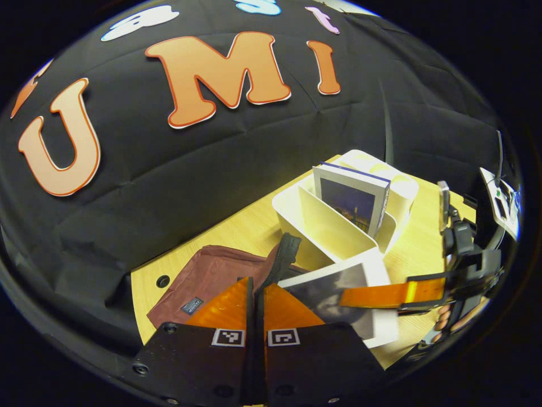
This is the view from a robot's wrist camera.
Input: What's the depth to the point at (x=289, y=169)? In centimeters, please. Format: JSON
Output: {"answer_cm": 67.6}
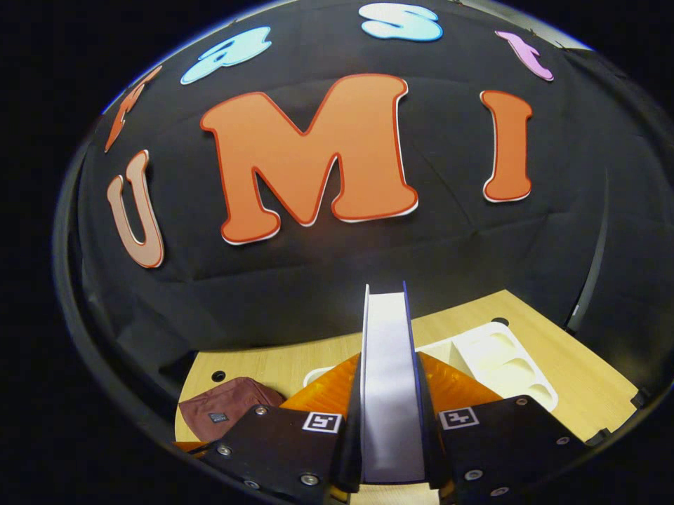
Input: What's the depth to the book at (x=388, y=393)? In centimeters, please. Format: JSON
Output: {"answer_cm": 9.4}
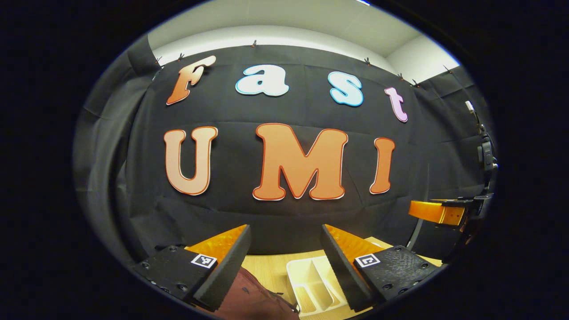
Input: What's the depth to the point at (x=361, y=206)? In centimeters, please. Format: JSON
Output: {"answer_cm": 63.0}
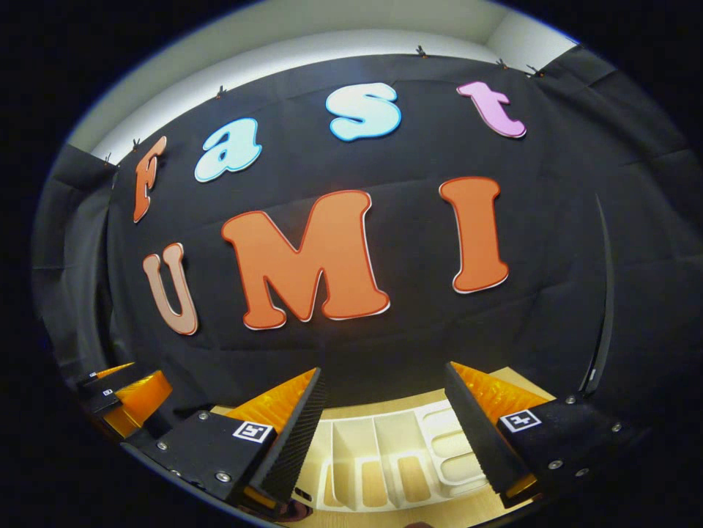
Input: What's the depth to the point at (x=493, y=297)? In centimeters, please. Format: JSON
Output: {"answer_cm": 49.4}
